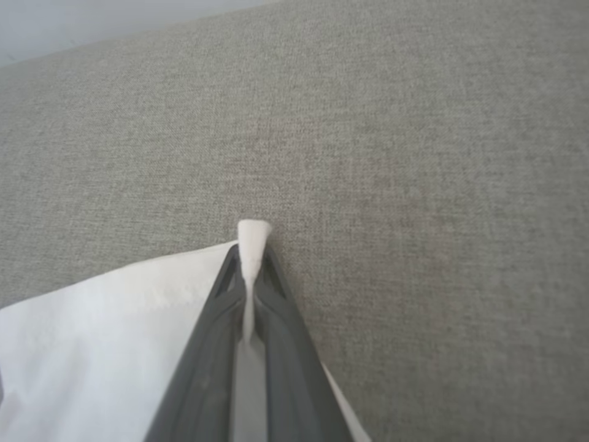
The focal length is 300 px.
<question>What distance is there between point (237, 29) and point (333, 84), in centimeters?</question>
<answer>6.4 centimetres</answer>
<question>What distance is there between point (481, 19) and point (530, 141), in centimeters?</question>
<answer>6.0 centimetres</answer>
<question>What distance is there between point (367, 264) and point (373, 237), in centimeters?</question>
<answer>0.9 centimetres</answer>
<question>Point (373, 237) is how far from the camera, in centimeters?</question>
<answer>9.5 centimetres</answer>
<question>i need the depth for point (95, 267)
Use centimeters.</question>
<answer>10.6 centimetres</answer>
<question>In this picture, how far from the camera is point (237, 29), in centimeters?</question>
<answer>15.0 centimetres</answer>
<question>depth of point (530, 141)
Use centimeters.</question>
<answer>10.1 centimetres</answer>
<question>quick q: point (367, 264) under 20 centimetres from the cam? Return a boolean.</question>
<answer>true</answer>
